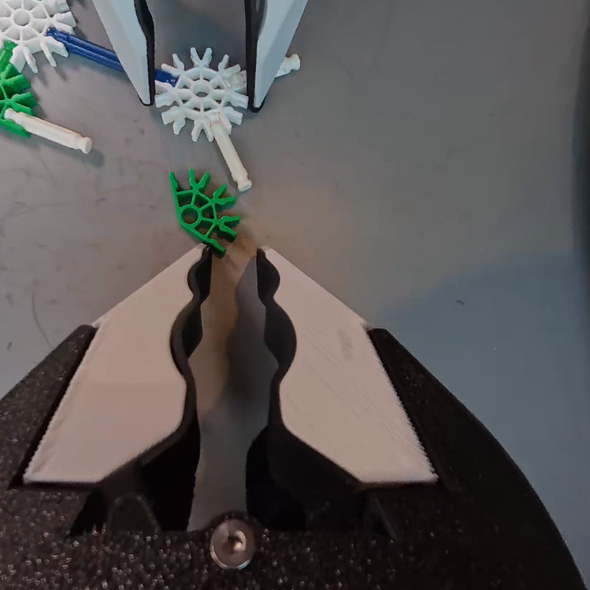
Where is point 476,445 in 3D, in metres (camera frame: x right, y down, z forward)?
(0.031, 0.026, 0.075)

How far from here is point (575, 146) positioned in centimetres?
19.5

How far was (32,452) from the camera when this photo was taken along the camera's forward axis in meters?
0.062

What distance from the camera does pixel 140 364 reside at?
81mm

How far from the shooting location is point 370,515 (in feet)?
0.211

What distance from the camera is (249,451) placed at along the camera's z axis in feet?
0.484

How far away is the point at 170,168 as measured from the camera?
0.505ft

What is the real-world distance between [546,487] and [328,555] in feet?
0.512

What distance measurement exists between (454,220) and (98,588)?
17.3 centimetres

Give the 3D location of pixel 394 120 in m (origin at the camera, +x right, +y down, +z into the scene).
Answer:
(0.040, -0.075, 0.178)

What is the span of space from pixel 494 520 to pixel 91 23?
20.5 centimetres

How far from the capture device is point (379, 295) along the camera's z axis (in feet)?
0.547

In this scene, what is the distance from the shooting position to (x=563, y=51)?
200 mm

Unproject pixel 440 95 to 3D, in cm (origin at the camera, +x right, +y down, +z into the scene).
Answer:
(6.1, -8.8, 18.4)

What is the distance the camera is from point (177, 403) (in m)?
0.074
